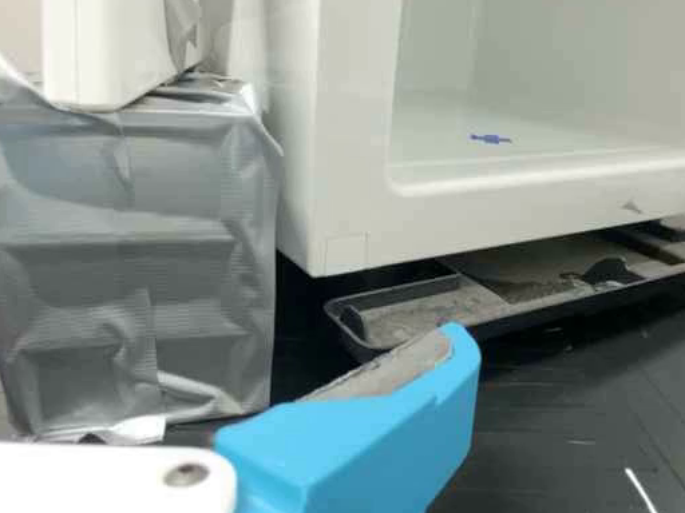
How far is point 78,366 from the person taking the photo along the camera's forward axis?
0.20 m

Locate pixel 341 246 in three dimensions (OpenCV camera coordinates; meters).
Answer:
(0.000, -0.004, 0.232)

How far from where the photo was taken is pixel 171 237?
0.19 meters

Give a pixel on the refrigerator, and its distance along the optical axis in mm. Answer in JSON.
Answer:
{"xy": [343, 143], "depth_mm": 216}

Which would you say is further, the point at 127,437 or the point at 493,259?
the point at 493,259

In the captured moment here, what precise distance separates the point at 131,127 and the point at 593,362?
0.21 metres

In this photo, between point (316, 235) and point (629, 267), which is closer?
point (316, 235)

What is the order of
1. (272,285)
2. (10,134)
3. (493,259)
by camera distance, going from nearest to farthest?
(10,134) < (272,285) < (493,259)

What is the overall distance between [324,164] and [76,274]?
0.09 metres

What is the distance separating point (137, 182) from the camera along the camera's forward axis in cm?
17.8

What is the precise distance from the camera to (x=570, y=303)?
10.47 inches

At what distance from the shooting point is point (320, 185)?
0.719ft

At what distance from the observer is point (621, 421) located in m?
0.23

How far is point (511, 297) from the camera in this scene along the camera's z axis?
271mm

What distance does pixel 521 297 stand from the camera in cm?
27.2

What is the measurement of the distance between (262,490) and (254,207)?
0.417ft

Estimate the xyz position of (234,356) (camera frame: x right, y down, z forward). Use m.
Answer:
(-0.038, 0.035, 0.208)

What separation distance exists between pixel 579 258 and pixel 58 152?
26.0cm
